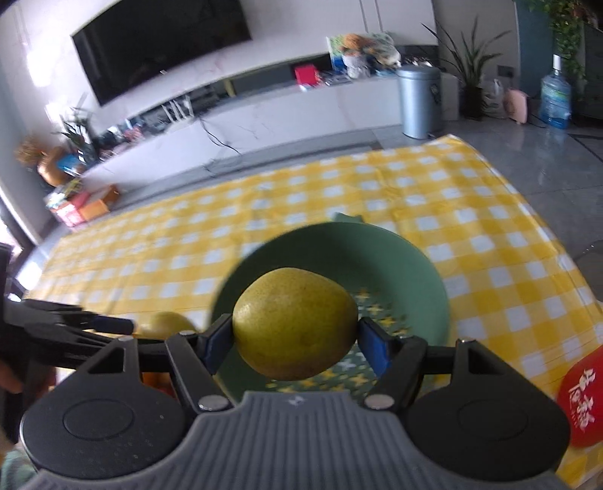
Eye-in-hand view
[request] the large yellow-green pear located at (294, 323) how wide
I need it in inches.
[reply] 2.2 inches
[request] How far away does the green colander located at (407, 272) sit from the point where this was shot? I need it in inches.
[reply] 9.6 inches
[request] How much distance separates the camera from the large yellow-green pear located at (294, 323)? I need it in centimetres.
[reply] 11.4 centimetres
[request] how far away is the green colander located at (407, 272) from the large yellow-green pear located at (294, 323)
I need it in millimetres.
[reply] 165 millimetres
